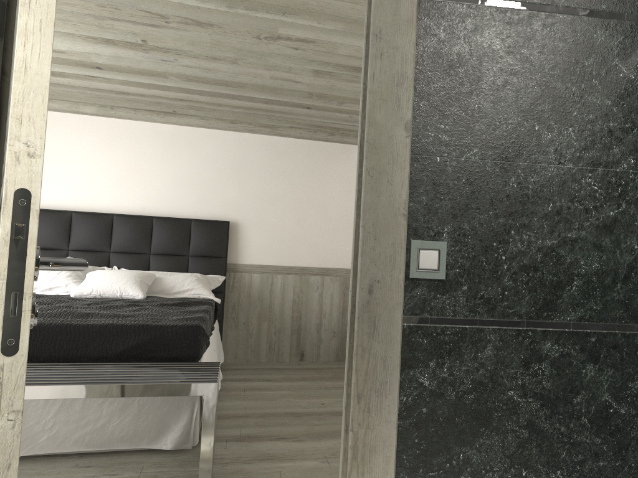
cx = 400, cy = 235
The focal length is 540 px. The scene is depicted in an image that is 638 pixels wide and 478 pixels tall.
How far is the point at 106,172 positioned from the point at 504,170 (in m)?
5.48

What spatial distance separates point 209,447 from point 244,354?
3.55 meters

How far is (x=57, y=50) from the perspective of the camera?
4.29 meters

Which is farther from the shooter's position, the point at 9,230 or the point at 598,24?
the point at 598,24

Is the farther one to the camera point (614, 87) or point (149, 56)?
point (149, 56)

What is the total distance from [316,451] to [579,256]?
7.89 ft

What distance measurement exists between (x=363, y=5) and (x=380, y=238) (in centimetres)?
202

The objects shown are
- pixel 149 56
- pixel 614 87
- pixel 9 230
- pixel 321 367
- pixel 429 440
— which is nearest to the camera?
pixel 9 230

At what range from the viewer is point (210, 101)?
5.54m

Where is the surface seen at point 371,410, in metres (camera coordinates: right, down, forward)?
(-0.10, 0.58, 1.79)

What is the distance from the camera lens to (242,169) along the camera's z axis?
642 centimetres

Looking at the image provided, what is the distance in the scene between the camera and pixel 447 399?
184cm

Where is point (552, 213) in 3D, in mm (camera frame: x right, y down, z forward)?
(536, -77, 1916)

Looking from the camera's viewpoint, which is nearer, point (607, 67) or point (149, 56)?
point (607, 67)

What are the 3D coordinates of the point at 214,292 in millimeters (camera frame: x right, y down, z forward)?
(-2107, 647, 6144)

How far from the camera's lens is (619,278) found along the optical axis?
194 centimetres

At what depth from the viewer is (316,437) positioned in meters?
3.81

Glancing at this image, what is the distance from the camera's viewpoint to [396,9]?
1864 millimetres

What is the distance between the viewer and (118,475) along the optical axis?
3.01 metres

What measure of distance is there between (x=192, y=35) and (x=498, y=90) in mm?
2826

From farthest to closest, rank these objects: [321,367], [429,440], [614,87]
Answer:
[321,367] > [614,87] > [429,440]

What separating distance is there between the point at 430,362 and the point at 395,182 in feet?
2.04

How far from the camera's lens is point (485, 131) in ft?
6.23
